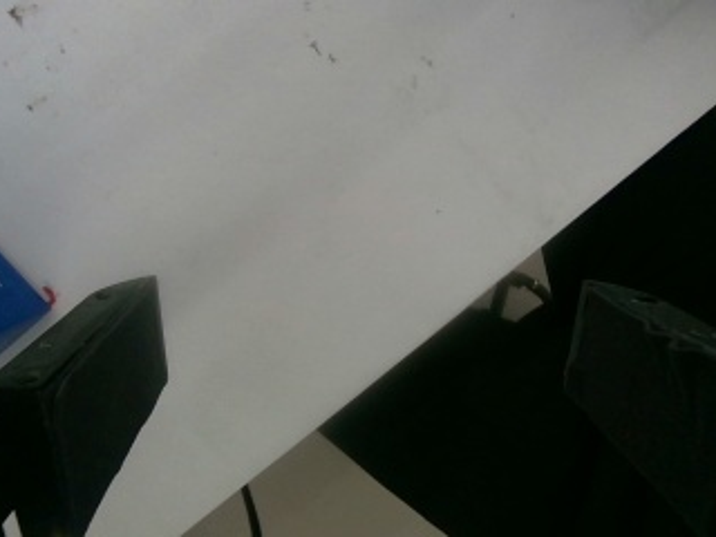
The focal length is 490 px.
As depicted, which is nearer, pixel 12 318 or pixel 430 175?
pixel 12 318

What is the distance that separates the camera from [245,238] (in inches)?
9.96

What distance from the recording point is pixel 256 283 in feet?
0.843

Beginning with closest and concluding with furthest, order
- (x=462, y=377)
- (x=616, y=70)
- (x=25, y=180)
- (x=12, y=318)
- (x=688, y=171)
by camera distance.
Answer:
(x=12, y=318) < (x=25, y=180) < (x=616, y=70) < (x=462, y=377) < (x=688, y=171)

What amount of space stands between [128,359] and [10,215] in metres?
0.205

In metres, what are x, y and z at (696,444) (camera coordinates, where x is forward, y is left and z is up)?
(0.068, -0.045, -0.023)

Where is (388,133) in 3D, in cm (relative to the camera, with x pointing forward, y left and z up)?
(26.3, -1.6, 7.3)

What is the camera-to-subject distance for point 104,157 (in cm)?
23.3

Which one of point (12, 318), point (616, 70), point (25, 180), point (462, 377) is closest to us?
point (12, 318)

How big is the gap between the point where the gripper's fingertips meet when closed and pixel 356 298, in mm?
156

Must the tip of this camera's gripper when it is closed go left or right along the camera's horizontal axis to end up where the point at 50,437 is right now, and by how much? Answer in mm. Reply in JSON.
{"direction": "left", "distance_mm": 37}

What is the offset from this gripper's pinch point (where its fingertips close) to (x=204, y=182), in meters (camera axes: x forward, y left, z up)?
(0.131, 0.079, 0.052)

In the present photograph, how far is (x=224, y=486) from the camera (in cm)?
26.5

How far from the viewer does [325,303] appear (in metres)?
0.266

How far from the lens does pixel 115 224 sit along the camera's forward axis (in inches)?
9.36

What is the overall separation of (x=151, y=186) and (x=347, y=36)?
5.04 inches

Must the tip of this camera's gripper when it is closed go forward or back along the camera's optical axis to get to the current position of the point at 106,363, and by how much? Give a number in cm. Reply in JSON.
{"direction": "back", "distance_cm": 4.5}

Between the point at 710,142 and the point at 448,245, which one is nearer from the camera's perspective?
the point at 448,245

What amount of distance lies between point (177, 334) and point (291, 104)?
13.5 cm

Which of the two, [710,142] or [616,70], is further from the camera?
[710,142]

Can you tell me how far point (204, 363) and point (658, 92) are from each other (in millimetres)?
301

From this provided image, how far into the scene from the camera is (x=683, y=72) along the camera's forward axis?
0.976 feet

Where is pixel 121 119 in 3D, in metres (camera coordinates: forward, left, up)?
(0.233, 0.118, 0.074)

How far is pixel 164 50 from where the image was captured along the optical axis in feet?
0.765

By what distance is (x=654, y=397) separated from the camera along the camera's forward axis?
0.246 feet

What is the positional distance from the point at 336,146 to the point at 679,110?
0.672 ft

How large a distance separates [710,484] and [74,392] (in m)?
0.083
